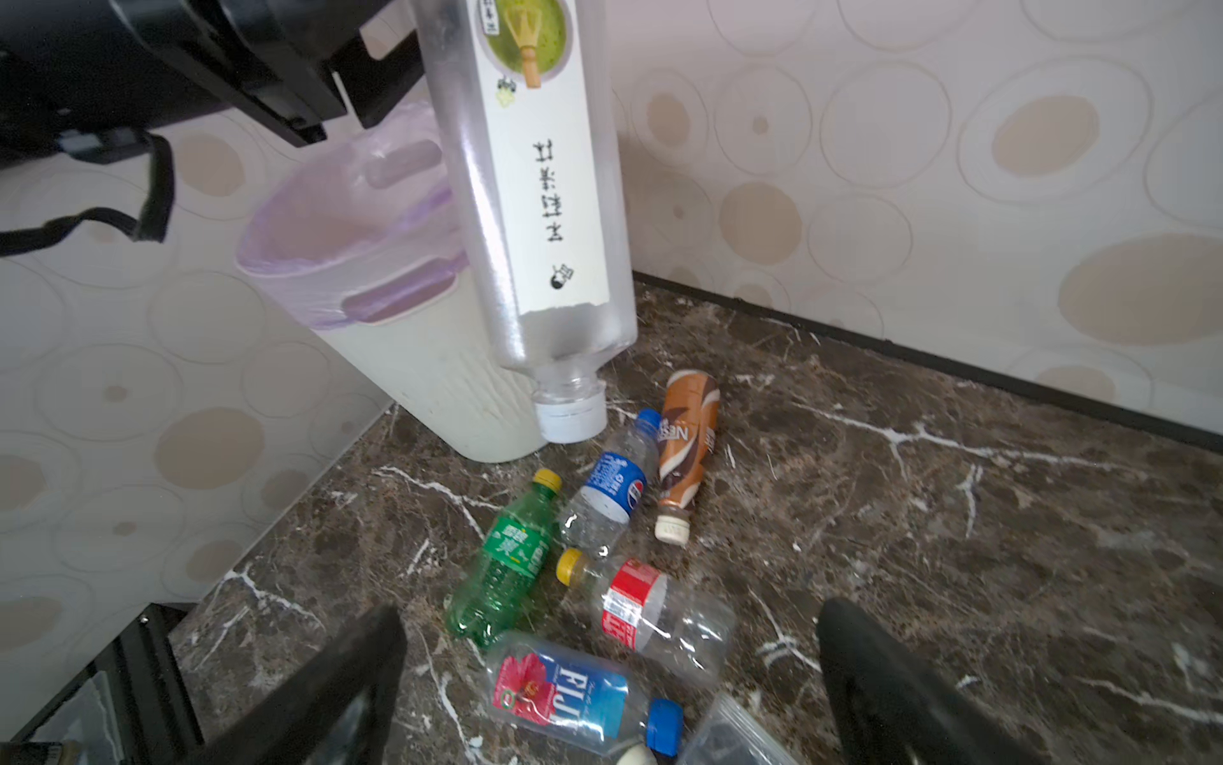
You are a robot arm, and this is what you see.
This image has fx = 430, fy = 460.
1. To grasp the green bottle at column 507, row 564, what opening width is needed?
[A] 57 mm
[B] 34 mm
[A]
2. Find the depth of the frosted bottle at column 529, row 131.
[A] 136 mm
[B] 208 mm
[C] 320 mm
[A]
3. Next, the distance between the green bottle at column 507, row 564 and the frosted bottle at column 529, row 131.
[A] 358 mm
[B] 219 mm
[C] 586 mm
[A]
